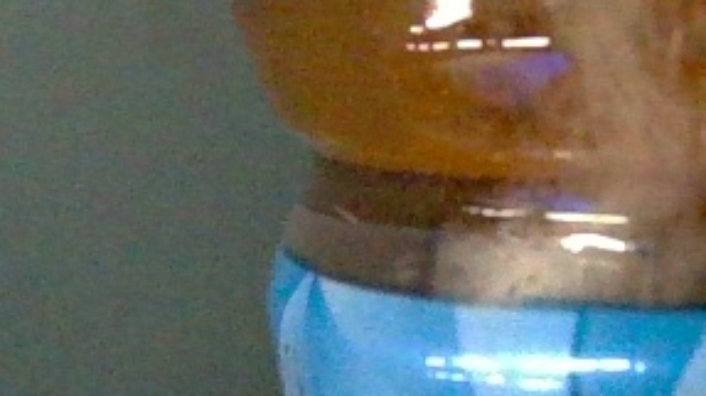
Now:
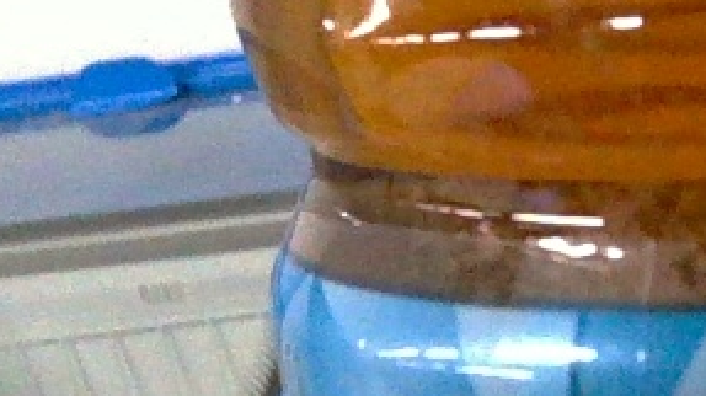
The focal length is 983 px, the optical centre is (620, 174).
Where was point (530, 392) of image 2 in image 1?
moved
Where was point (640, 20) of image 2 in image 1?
moved
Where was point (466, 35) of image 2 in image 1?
moved
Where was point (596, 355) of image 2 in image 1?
moved
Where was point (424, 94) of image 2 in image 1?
moved
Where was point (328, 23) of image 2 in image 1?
moved
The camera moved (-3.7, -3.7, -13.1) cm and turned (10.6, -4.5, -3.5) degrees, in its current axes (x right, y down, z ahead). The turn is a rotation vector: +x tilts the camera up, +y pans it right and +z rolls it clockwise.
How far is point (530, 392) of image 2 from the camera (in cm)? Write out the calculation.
In image 1: it moved, so can't triangulate
Estimated depth ~ 6.2 cm
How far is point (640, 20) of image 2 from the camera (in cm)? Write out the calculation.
In image 1: it moved, so can't triangulate
Estimated depth ~ 8.4 cm
